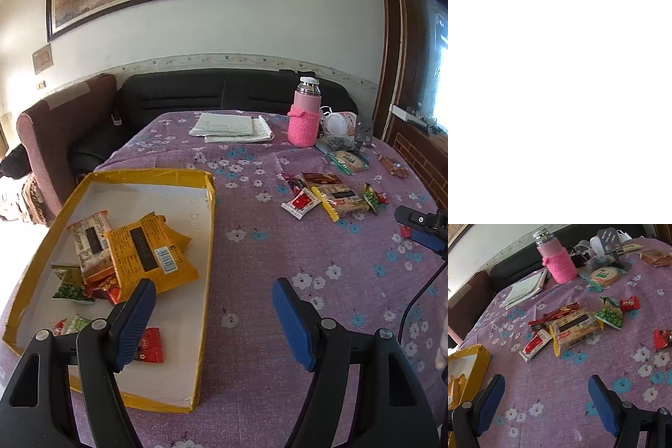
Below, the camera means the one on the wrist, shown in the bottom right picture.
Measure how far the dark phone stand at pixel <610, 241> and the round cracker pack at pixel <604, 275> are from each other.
approx. 11.5 cm

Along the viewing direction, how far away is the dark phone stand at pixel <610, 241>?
approx. 31.5 cm

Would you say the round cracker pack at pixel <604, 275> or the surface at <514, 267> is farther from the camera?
the surface at <514, 267>

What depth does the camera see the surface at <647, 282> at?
approx. 26.1 cm

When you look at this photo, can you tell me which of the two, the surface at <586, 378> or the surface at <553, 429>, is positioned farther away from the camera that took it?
the surface at <586, 378>

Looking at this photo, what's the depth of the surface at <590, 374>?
approx. 20.1 cm

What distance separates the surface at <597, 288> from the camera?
approx. 33.4 cm

